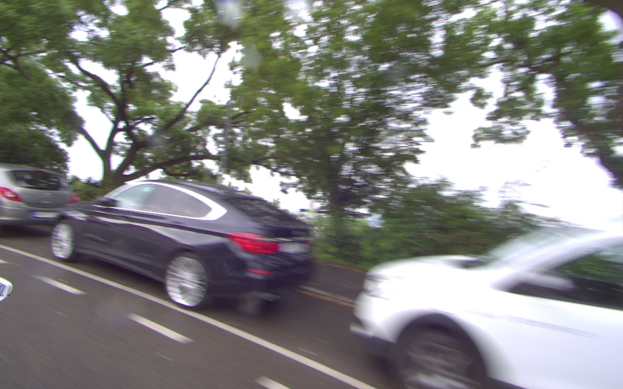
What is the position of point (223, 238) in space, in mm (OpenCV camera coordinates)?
(-1079, 410, 3847)

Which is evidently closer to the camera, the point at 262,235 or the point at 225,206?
the point at 262,235

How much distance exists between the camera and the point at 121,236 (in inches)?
182

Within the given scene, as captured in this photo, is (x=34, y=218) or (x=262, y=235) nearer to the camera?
(x=262, y=235)

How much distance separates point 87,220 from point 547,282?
19.3 ft

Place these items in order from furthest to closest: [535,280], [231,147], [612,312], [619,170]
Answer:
[231,147] → [619,170] → [612,312] → [535,280]

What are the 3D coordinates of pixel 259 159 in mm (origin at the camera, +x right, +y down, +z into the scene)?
(-2580, -2005, 15354)

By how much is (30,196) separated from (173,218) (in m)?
4.80

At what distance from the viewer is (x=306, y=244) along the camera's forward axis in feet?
14.8

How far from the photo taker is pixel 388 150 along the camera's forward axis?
9.26 m

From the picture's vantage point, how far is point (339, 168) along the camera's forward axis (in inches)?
311

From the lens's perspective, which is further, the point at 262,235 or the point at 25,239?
the point at 25,239

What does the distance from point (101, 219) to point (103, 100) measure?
51.2ft

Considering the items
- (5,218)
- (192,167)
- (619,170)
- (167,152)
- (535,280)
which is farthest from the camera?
(192,167)

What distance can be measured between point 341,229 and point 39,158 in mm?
13706

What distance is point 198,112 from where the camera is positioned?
15.1m

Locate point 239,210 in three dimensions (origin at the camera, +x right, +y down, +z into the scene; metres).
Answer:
(-0.94, 0.09, 4.09)

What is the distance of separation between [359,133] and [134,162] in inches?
510

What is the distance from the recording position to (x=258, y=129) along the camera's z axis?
8907 mm

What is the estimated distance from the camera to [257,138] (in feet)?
27.5

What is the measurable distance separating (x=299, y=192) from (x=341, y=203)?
10.0 metres

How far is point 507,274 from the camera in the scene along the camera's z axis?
2369 millimetres

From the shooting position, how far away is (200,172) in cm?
1681
